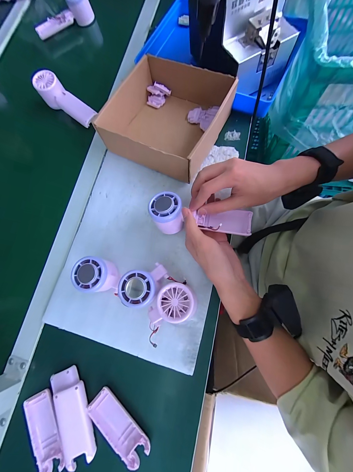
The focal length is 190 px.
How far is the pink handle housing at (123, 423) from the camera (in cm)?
28.3
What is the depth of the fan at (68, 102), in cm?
43.9
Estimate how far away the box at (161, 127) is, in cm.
37.9
